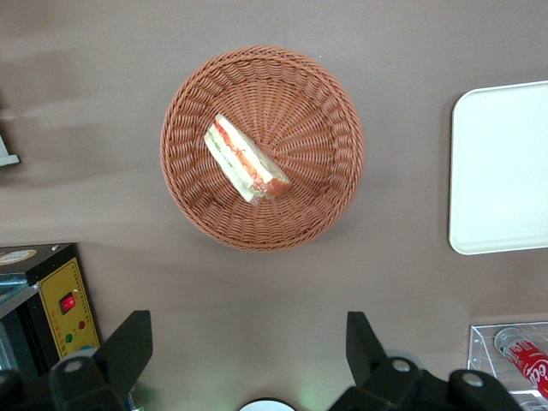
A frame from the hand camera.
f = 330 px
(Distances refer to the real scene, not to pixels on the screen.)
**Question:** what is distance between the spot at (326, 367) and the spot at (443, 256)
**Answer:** 11.9 inches.

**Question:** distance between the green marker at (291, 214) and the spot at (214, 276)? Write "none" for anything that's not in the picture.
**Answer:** none

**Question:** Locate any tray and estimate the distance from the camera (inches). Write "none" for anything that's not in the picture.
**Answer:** (502, 171), 20.6 inches

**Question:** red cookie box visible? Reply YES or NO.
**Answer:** NO.

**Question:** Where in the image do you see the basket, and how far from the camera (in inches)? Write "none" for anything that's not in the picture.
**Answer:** (334, 205), 19.6 inches

